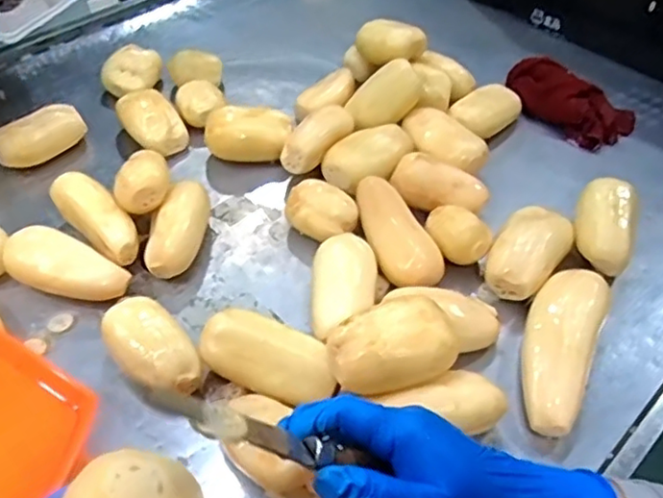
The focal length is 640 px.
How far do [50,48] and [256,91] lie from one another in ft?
1.278

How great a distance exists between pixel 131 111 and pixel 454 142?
0.466 metres

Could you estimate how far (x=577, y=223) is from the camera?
0.796 meters

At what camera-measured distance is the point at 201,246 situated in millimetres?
788

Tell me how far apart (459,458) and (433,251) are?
42.4 cm

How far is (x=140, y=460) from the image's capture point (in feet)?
1.002

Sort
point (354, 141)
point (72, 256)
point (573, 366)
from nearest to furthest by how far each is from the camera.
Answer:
point (573, 366), point (72, 256), point (354, 141)

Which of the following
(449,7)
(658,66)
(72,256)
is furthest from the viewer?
(449,7)

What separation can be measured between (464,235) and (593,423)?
0.245m

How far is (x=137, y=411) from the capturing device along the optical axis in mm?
655

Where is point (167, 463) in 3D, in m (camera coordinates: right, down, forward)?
(-0.079, 0.103, 0.307)

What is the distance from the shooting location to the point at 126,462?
0.998 feet

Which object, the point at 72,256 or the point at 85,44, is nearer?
the point at 72,256

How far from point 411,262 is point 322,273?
104mm

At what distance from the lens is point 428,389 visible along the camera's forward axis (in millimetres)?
604

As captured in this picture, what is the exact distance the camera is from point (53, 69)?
110.3 cm

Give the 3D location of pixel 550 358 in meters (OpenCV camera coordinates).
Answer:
(0.223, 0.111, 0.649)

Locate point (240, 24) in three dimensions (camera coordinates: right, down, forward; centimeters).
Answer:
(-17.9, -44.2, 125.7)

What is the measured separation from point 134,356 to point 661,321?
23.39 inches

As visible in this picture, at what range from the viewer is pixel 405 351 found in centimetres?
60.3

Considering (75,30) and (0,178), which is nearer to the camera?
(0,178)

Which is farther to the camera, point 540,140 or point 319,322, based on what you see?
point 540,140

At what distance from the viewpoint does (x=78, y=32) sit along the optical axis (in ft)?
3.852
